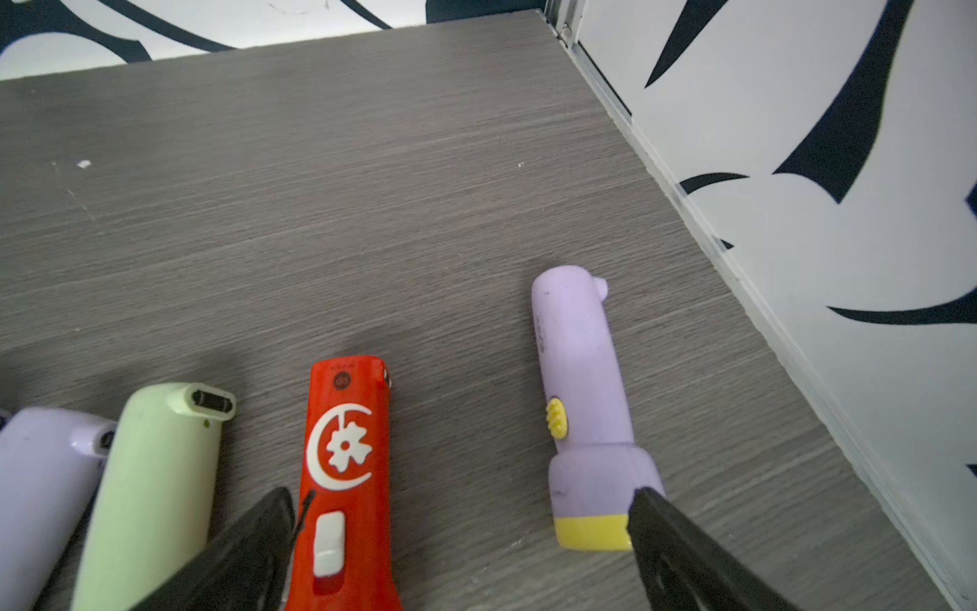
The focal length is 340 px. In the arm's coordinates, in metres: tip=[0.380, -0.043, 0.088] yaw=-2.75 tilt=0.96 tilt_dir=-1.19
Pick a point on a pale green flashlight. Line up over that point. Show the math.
Pale green flashlight: pixel (158, 476)
Where the gripper would land: (470, 505)
Error right in the picture ≈ -0.124 m
Error up in the picture ≈ 0.008 m
Picture right, in the arm's axes = (cos(yaw), sin(yaw)) = (cos(-2.75), sin(-2.75)) = (-0.924, -0.382)
Picture up, in the arm's axes = (-sin(yaw), cos(yaw)) = (0.382, -0.924)
Move = error right × picture right + error up × picture up = -0.124 × (-0.924, -0.382) + 0.008 × (0.382, -0.924) = (0.118, 0.040) m
New position = tip + move = (0.380, -0.043) + (0.118, 0.040) = (0.498, -0.003) m
Distance to move = √(0.118² + 0.040²) = 0.125 m
Lined up already (within 0.02 m)? 0.125 ≥ 0.02, so no
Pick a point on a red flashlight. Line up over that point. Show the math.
Red flashlight: pixel (346, 466)
Where the gripper would land: (470, 505)
Error right in the picture ≈ -0.050 m
Error up in the picture ≈ 0.013 m
Picture right, in the arm's axes = (cos(yaw), sin(yaw)) = (cos(-2.75), sin(-2.75)) = (-0.924, -0.382)
Picture up, in the arm's axes = (-sin(yaw), cos(yaw)) = (0.382, -0.924)
Move = error right × picture right + error up × picture up = -0.050 × (-0.924, -0.382) + 0.013 × (0.382, -0.924) = (0.051, 0.007) m
New position = tip + move = (0.380, -0.043) + (0.051, 0.007) = (0.431, -0.036) m
Distance to move = √(0.051² + 0.007²) = 0.051 m
Lined up already (within 0.02 m)? 0.051 ≥ 0.02, so no
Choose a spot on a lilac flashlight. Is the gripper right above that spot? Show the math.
Lilac flashlight: pixel (587, 401)
Where the gripper would land: (470, 505)
Error right in the picture ≈ 0.051 m
Error up in the picture ≈ 0.038 m
Picture right, in the arm's axes = (cos(yaw), sin(yaw)) = (cos(-2.75), sin(-2.75)) = (-0.924, -0.382)
Picture up, in the arm's axes = (-sin(yaw), cos(yaw)) = (0.382, -0.924)
Move = error right × picture right + error up × picture up = 0.051 × (-0.924, -0.382) + 0.038 × (0.382, -0.924) = (-0.033, -0.055) m
New position = tip + move = (0.380, -0.043) + (-0.033, -0.055) = (0.347, -0.098) m
Distance to move = √((-0.033)² + (-0.055)²) = 0.064 m
Lined up (within 0.02 m)? 0.064 ≥ 0.02, so no
